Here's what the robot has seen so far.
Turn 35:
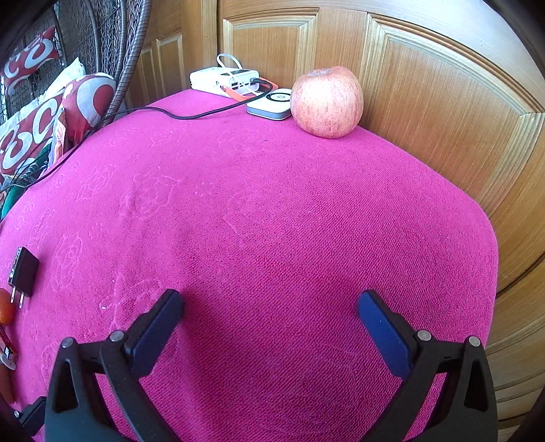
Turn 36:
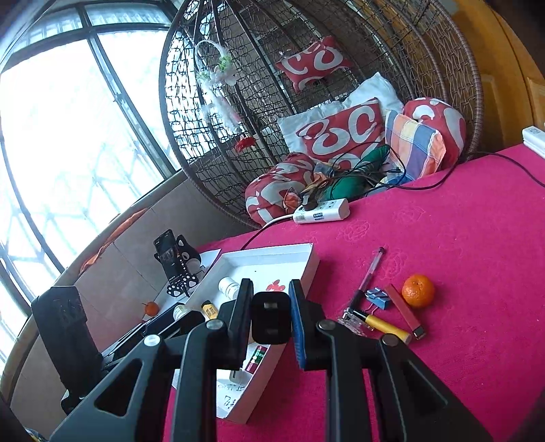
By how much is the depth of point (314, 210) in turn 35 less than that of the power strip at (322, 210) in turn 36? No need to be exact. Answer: 11 inches
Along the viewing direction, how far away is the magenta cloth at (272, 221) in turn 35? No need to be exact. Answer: 6 inches
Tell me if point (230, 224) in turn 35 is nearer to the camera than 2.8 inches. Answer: nope
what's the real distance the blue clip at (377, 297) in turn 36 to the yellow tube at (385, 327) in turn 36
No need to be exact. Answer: 2 inches
